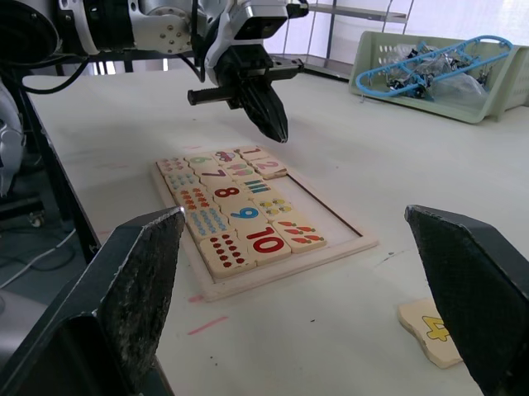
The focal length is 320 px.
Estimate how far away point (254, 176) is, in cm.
30.7
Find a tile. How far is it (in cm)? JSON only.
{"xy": [226, 257], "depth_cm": 20.6}
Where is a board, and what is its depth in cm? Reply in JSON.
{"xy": [287, 230], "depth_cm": 23.4}
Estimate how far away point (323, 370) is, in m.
0.15
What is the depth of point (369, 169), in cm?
33.8
